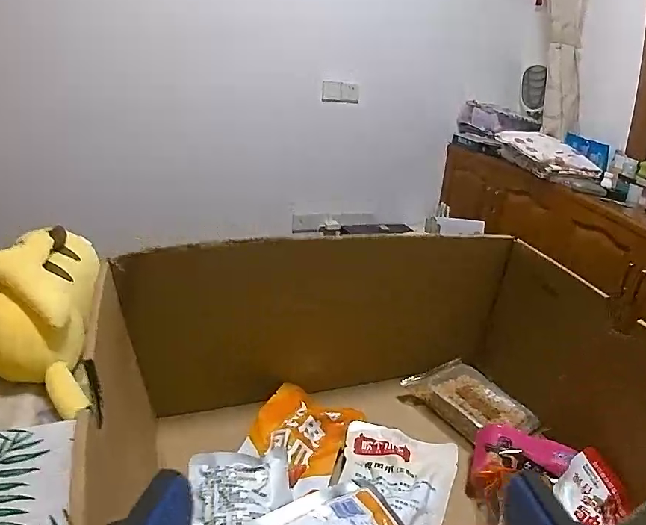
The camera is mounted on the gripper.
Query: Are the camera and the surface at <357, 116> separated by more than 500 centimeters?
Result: no
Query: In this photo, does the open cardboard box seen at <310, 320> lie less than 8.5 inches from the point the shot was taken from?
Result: no
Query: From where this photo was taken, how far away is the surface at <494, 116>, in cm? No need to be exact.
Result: 190 centimeters
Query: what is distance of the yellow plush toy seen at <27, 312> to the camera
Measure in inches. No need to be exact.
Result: 25 inches
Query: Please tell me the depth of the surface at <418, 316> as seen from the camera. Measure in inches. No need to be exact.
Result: 14 inches
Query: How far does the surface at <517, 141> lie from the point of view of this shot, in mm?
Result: 1732 millimeters
